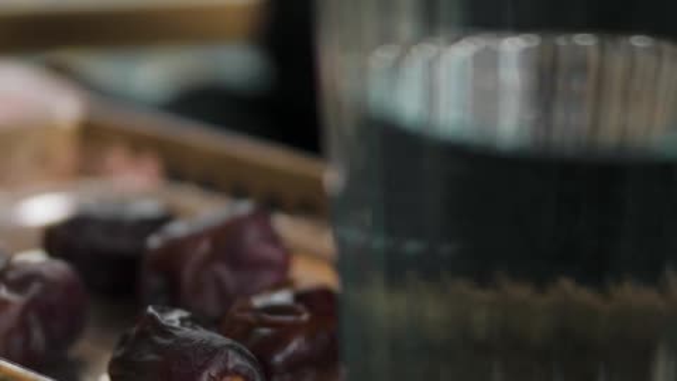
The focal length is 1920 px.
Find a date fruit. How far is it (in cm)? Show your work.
Location: (213, 261)
Edge pixels: (141, 282), (281, 243)
Size in the image = √((281 - 141)² + (282 - 243)²) = 145 px
Actual size ≈ 3.3 cm
Depth = focal length × actual size / size in the image = 1920 × 3.3 / 145 = 43.7 cm
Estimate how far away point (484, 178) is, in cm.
37.8
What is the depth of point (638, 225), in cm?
35.9
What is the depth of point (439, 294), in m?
0.37
